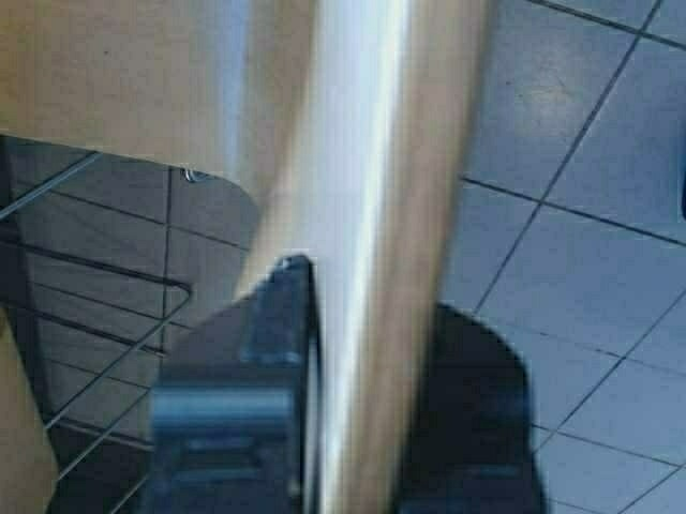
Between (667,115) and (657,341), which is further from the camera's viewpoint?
(657,341)

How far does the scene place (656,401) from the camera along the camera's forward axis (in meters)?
1.321

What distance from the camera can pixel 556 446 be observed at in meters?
1.464

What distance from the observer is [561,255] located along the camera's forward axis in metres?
1.089

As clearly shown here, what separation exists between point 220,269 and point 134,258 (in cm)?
15.5

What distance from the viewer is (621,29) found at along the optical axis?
0.826m

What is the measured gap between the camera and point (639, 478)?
4.963ft

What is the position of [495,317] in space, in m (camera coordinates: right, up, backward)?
(0.213, -0.140, -1.207)

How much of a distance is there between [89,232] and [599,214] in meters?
0.839

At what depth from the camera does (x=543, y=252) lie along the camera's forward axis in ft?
3.564

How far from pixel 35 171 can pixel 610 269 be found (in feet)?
3.058

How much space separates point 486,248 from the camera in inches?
43.10

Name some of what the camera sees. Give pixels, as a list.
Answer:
- backrest [374,214]

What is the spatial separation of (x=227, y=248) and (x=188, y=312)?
20.6cm

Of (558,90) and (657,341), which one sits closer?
(558,90)

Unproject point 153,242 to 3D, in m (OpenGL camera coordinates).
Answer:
(-0.377, -0.008, -1.174)

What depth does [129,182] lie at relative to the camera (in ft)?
3.566
